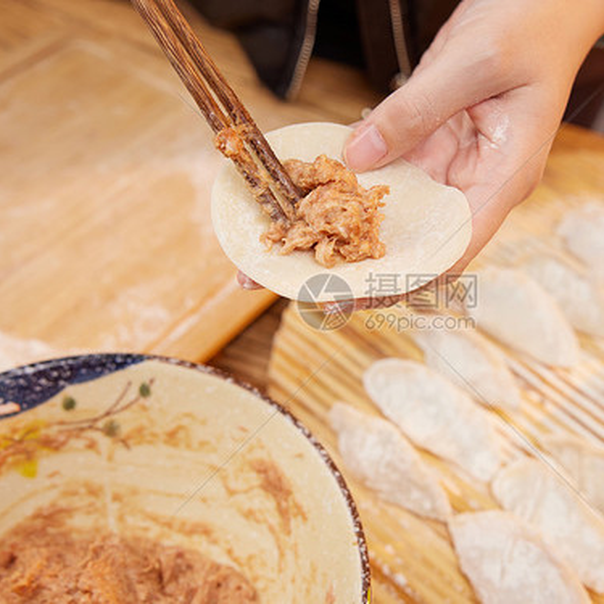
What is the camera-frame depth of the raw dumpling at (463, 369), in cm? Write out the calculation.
Opposite edges: (414, 331), (520, 402)
Real span parallel to the image plane ≈ 5.9 cm
Apparent span = √((520 - 414)² + (402 - 331)²) = 128 px
Focal length ≈ 930 px
Distance = focal length × real span / apparent span = 930 × 5.9 / 128 = 42.9 cm
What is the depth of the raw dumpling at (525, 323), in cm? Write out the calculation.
Opposite edges: (476, 284), (580, 352)
Real span parallel to the image plane ≈ 5.9 cm
Apparent span = √((580 - 476)² + (352 - 284)²) = 124 px
Distance = focal length × real span / apparent span = 930 × 5.9 / 124 = 44.2 cm
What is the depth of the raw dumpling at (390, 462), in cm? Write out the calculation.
Opposite edges: (329, 411), (447, 520)
Real span parallel to the image plane ≈ 6.7 cm
Apparent span = √((447 - 329)² + (520 - 411)²) = 161 px
Distance = focal length × real span / apparent span = 930 × 6.7 / 161 = 38.7 cm
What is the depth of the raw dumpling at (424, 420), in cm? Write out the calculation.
Opposite edges: (367, 367), (498, 467)
Real span parallel to the image plane ≈ 7.2 cm
Apparent span = √((498 - 367)² + (467 - 367)²) = 165 px
Distance = focal length × real span / apparent span = 930 × 7.2 / 165 = 40.6 cm
